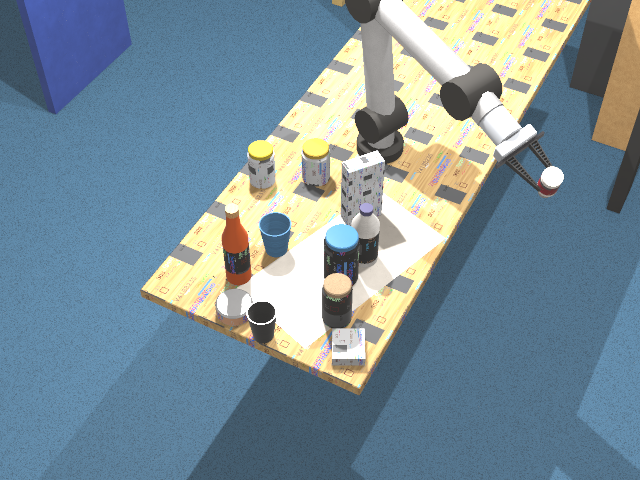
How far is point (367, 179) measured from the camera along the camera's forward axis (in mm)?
2218

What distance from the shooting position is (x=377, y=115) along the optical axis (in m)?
2.36

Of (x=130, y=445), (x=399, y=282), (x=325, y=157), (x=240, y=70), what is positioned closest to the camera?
(x=399, y=282)

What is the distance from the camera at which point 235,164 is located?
3.54 metres

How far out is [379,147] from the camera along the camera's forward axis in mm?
2444

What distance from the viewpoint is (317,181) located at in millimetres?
2385

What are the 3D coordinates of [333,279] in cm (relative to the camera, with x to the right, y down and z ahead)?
(2.9, 8.6, 204.3)

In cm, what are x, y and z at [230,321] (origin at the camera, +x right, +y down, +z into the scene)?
(-20.0, 18.2, 210.3)

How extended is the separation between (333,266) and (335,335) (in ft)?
0.52

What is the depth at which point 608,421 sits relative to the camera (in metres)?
2.81

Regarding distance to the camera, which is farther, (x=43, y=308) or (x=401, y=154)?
(x=43, y=308)

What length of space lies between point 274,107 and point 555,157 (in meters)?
1.11

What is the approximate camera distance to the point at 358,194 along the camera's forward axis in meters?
2.24

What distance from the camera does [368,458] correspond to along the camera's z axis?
2733mm

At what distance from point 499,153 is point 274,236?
1.784 ft

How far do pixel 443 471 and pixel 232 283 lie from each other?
943mm

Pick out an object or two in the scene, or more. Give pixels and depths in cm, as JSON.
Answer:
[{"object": "can", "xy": [233, 306], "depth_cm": 211.1}]
